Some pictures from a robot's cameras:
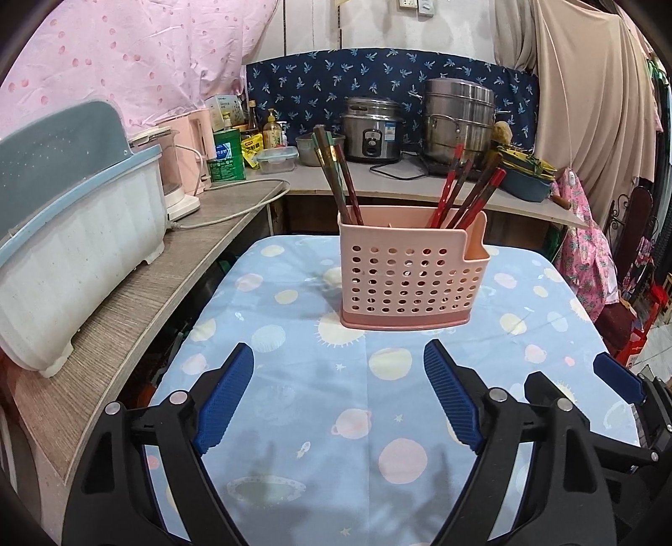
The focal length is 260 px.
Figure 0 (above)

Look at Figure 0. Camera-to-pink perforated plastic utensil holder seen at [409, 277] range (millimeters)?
Around 284 mm.
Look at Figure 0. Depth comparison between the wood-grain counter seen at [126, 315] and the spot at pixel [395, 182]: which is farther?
The spot at pixel [395, 182].
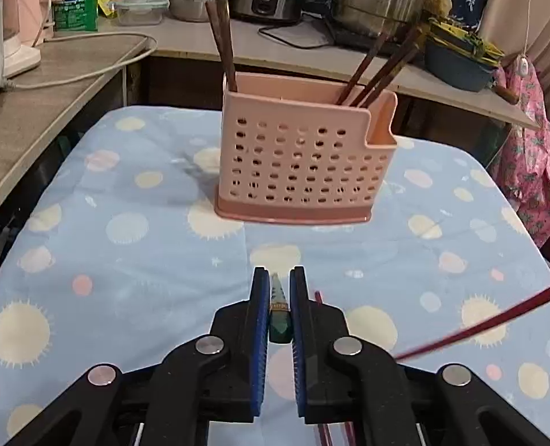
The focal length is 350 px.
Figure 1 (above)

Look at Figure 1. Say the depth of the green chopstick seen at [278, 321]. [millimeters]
Around 113 mm.
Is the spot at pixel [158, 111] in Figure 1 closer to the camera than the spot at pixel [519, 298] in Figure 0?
No.
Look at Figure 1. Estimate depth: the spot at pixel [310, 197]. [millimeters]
Around 375 mm.
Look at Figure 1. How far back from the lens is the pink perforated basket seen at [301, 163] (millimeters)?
Around 343 mm.
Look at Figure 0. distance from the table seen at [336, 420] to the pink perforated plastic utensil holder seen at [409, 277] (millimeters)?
Around 174 mm.
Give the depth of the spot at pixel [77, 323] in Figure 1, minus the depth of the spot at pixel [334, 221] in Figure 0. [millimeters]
-598 mm.
